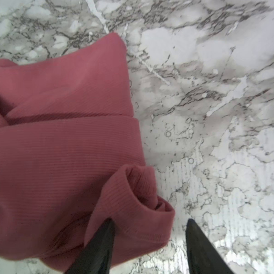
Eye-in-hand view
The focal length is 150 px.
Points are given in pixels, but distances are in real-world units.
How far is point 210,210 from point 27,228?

5.2 inches

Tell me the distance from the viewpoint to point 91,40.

6.9 inches

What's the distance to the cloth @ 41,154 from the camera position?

3.8 inches

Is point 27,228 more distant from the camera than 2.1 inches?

yes

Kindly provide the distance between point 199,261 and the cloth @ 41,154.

3.9 inches

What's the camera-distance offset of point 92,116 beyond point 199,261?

2.0 inches

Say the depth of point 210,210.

5.0 inches

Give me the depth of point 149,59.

6.2 inches

